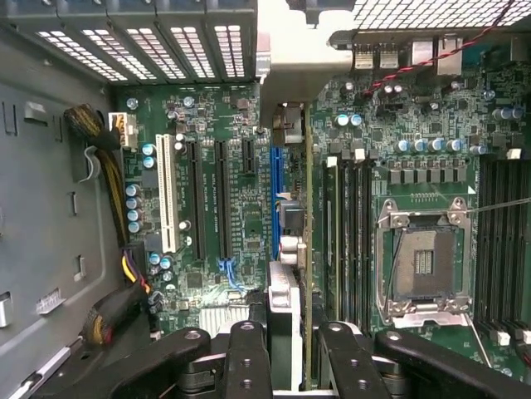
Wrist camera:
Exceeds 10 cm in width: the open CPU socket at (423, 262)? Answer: No.
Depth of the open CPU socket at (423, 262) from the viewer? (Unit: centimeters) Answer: 25.9 cm.
